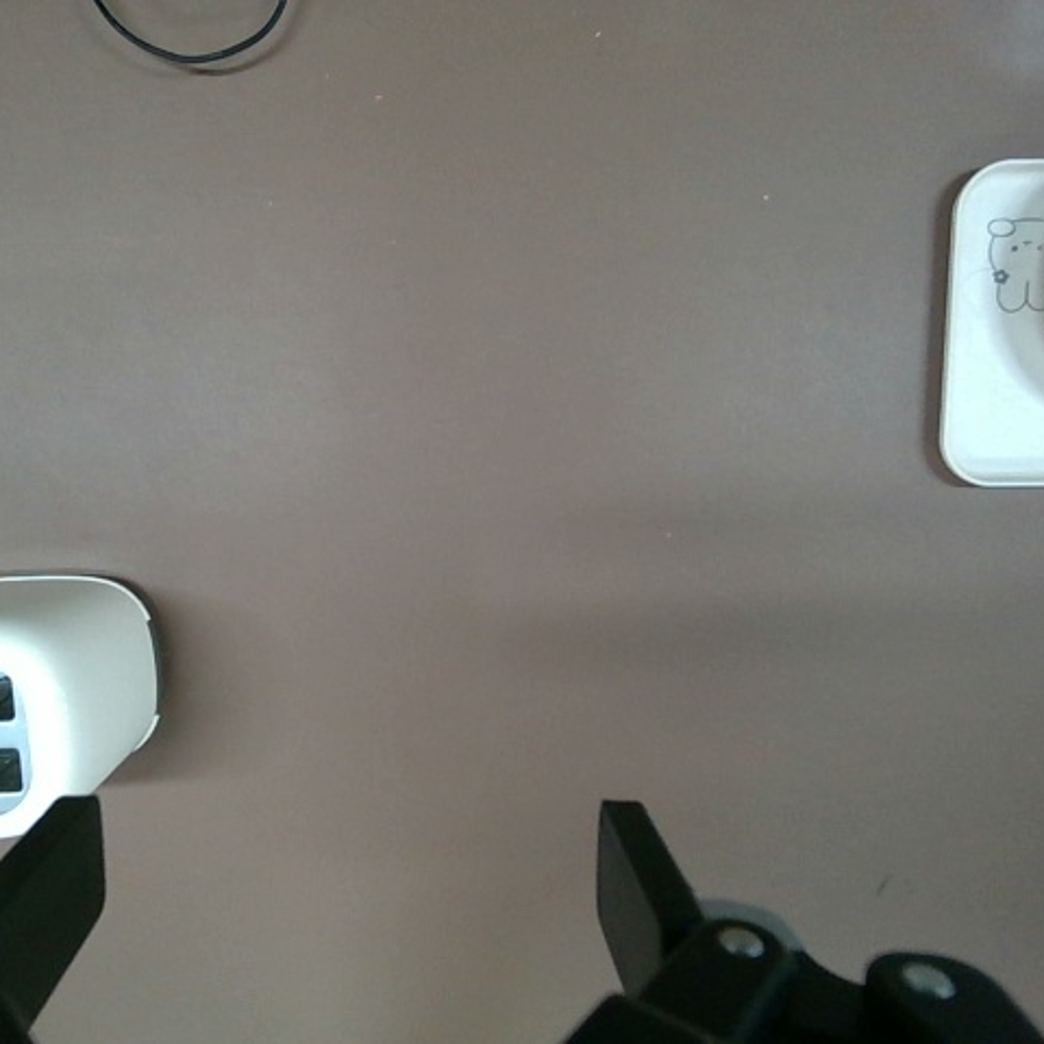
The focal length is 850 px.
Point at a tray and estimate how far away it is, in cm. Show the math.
Position in the image: (984, 327)
Edges: (1015, 162), (1015, 486)
Size in the image = 486 − 162 = 324 px
Actual size ≈ 22.3 cm
Distance from the camera = focal length × actual size ÷ size in the image = 850 × 22.3 ÷ 324 = 58.5 cm
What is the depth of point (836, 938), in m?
0.64
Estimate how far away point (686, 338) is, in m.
0.59
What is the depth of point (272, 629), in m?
0.62
